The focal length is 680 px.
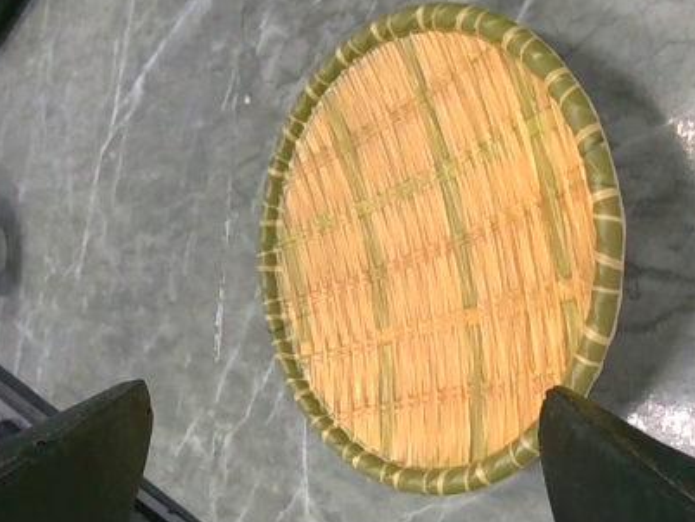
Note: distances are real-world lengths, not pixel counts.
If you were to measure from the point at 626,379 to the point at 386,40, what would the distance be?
5.92 inches

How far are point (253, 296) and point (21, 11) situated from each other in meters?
0.398

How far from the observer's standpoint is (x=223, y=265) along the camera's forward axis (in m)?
0.391

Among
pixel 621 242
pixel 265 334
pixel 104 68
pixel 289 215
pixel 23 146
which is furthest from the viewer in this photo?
pixel 23 146

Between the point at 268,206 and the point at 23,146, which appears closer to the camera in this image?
the point at 268,206

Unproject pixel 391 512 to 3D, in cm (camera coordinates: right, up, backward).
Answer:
(2.0, -11.4, -30.1)

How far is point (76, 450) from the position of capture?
0.112 meters

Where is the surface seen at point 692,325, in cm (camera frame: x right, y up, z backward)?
(10.9, -2.0, -21.0)

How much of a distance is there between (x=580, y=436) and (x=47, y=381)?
1.846ft

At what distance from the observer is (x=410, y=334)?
26.6 centimetres

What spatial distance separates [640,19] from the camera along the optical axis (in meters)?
0.223

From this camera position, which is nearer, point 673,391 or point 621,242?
point 621,242

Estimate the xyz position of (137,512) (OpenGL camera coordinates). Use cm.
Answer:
(-14.9, -17.9, -47.2)

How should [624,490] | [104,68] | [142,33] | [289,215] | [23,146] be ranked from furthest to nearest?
[23,146] > [104,68] > [142,33] > [289,215] > [624,490]

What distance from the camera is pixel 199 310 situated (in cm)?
41.1

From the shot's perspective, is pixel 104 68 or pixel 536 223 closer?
pixel 536 223

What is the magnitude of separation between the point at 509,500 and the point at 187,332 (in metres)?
0.236

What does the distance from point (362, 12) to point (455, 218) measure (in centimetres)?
11.7

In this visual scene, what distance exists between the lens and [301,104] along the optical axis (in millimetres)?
296

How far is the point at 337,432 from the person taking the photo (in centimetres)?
28.3

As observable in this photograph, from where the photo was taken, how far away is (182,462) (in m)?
0.429

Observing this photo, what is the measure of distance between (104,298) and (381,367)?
29.8 centimetres

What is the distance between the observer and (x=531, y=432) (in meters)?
0.209
